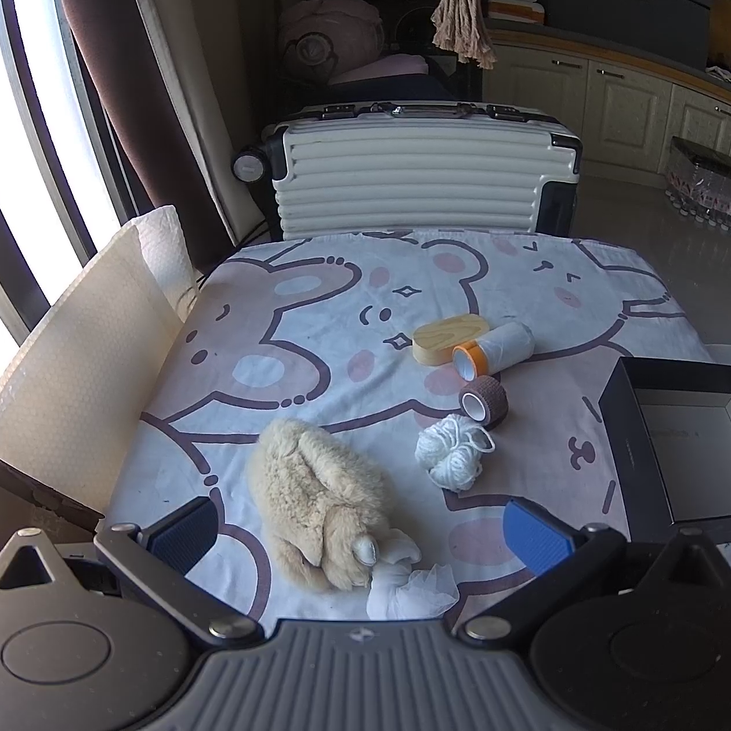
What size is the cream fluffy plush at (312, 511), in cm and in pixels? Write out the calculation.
Physical span ≈ 11.4 cm
Opposite edges: (289, 578), (337, 440)
Span in pixels = √((337 − 289)² + (578 − 440)²) = 146 px
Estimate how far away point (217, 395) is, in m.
0.477
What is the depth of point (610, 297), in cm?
53.0
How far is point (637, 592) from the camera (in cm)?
6.0
